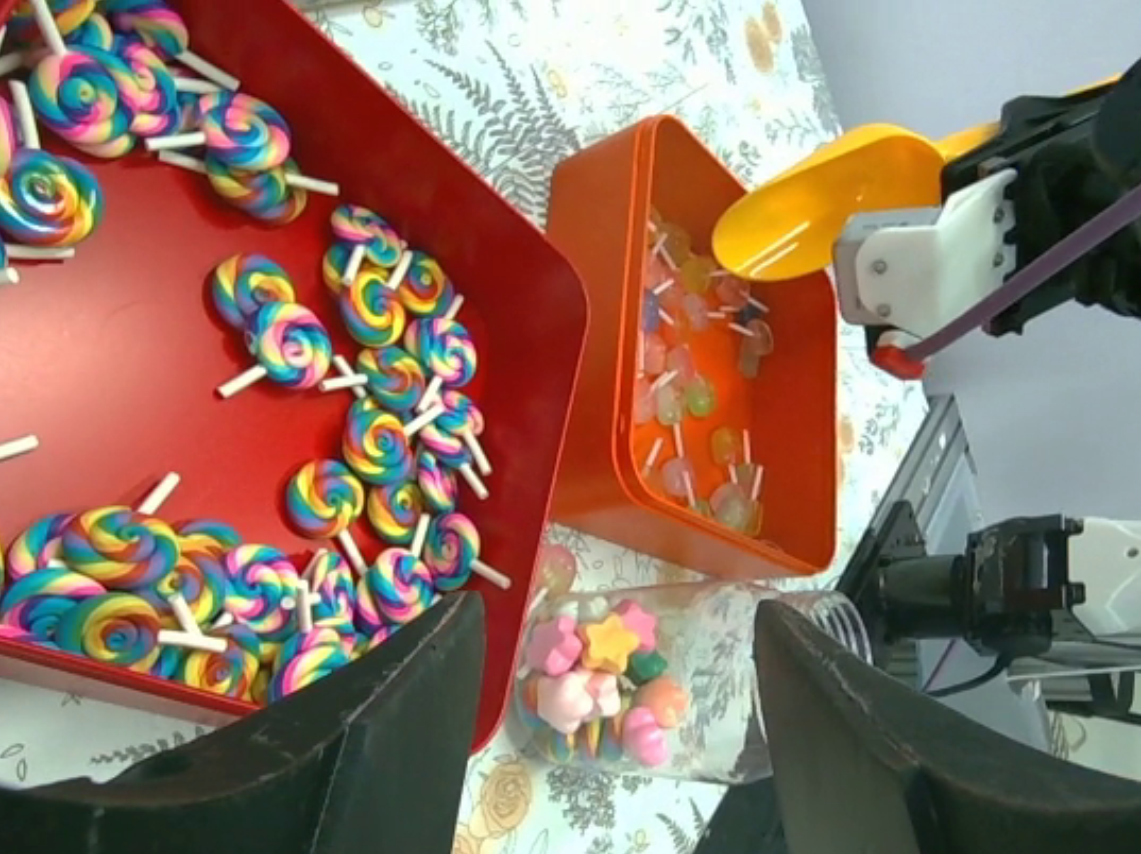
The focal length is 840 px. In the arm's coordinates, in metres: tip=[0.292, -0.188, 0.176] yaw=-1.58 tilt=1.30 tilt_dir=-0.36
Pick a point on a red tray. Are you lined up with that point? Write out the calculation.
Red tray: pixel (100, 357)
Where the gripper would land if lowered vertically: (238, 651)
Gap right in the image ≈ -0.043 m
Gap up in the image ≈ 0.079 m
Image right, in the arm's axes = (cos(yaw), sin(yaw)) = (cos(-1.58), sin(-1.58)) = (-0.009, -1.000)
Image up, in the arm's axes = (-sin(yaw), cos(yaw)) = (1.000, -0.009)
Move = gap right × image right + gap up × image up = -0.043 × (-0.009, -1.000) + 0.079 × (1.000, -0.009) = (0.079, 0.042) m
New position = tip + move = (0.292, -0.188) + (0.079, 0.042) = (0.371, -0.146) m
Length of the move = √(0.079² + 0.042²) = 0.089 m
Lined up (within 0.02 m)? 0.089 ≥ 0.02, so no
